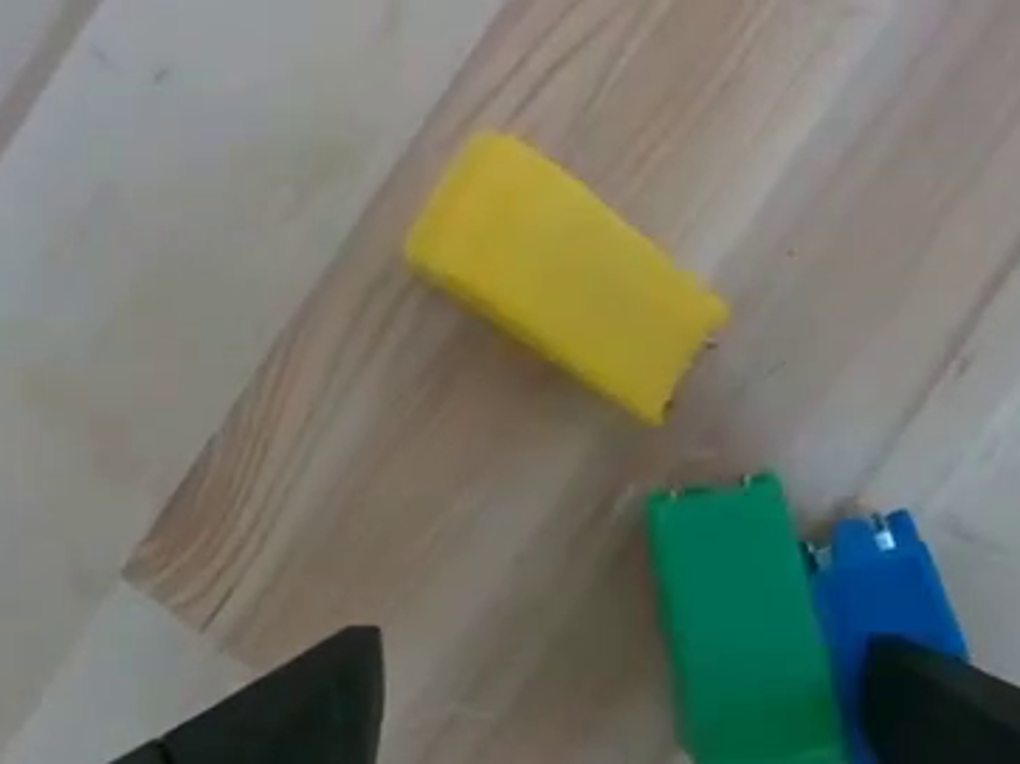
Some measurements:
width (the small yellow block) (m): 0.018
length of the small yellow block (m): 0.036
